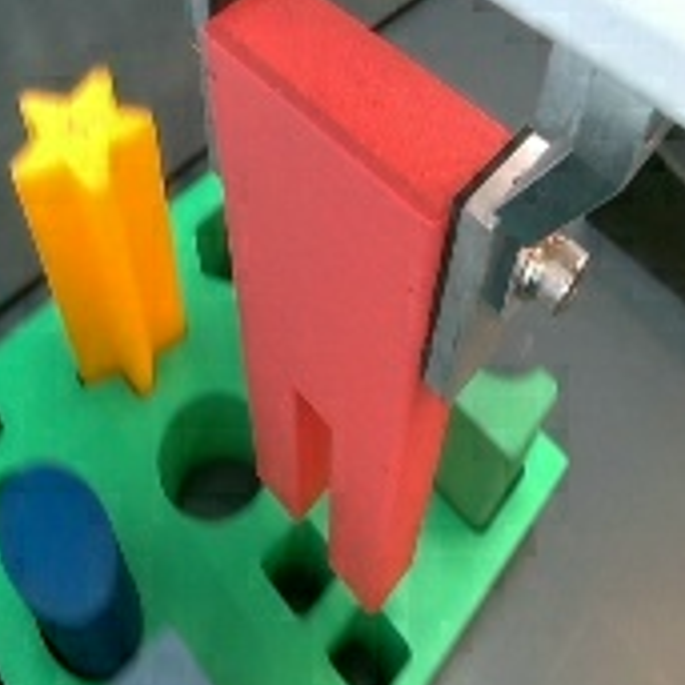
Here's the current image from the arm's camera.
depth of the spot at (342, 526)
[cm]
21.3

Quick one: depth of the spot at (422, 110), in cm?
12.6

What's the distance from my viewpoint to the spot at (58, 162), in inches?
8.8

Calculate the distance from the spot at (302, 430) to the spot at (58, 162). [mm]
117

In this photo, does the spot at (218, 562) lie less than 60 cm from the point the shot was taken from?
Yep

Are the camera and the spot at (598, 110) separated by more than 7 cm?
Yep

